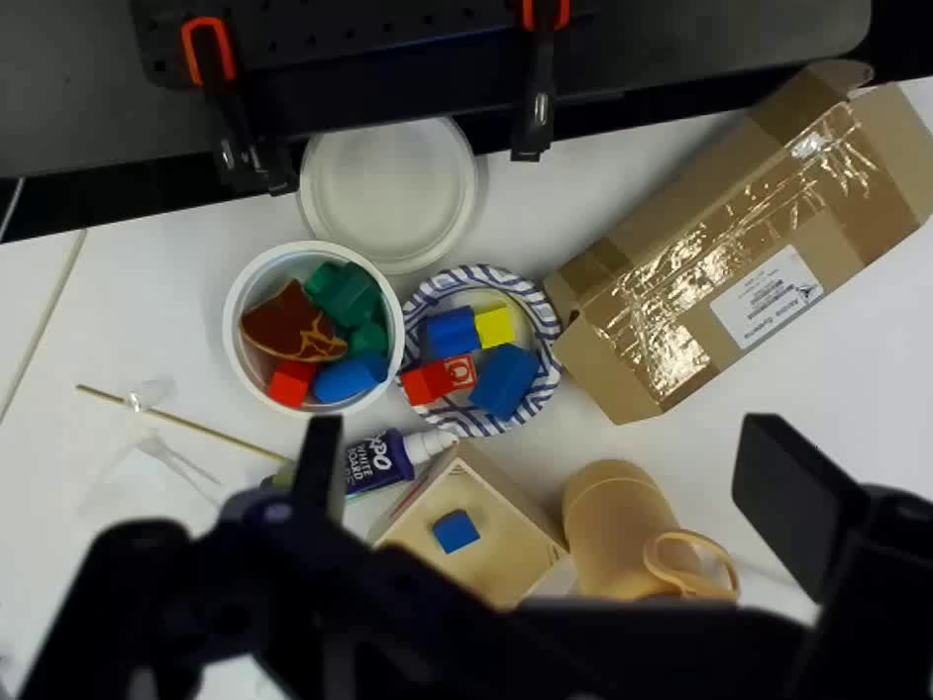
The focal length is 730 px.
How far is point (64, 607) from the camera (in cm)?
9.4
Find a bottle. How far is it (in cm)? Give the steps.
Location: (383, 458)
Edges: (391, 429), (406, 481)
Span in the image = √((406 − 391)² + (481 − 429)²) = 54 px
Actual span ≈ 4.8 cm
Distance = focal length × actual span / span in the image = 730 × 4.8 / 54 = 64.9 cm
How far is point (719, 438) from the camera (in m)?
0.649
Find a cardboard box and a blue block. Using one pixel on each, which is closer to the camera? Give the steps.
Cardboard box: at (793, 201), depth ≈ 55.0 cm
Blue block: at (507, 374), depth ≈ 61.7 cm
Compare the depths: 55.0 < 61.7
Closer to the camera: cardboard box
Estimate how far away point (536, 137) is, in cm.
44.7
